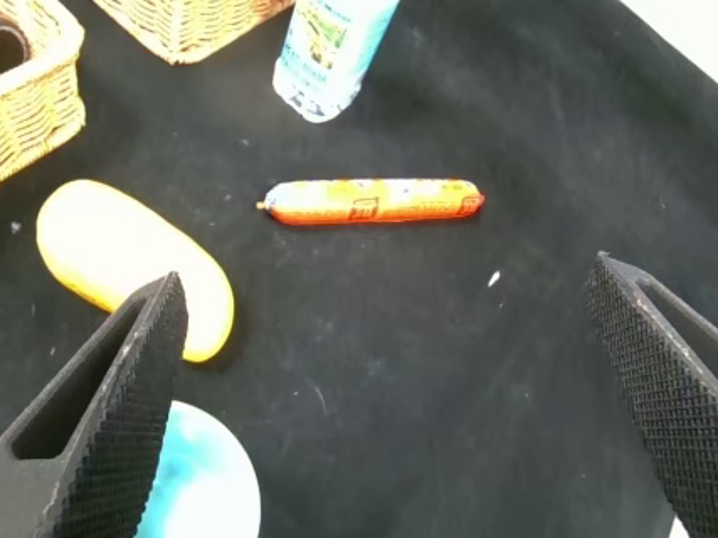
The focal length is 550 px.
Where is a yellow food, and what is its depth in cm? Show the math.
Location: (111, 246)
Endpoints: (42, 206), (230, 324)
Apparent size = √((230 - 42)² + (324 - 206)²) = 222 px
True size ≈ 11.2 cm
Distance from the camera = focal length · true size / apparent size = 550 · 11.2 / 222 = 27.7 cm
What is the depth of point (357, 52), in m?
0.368
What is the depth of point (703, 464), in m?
0.085
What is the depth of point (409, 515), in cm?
30.8
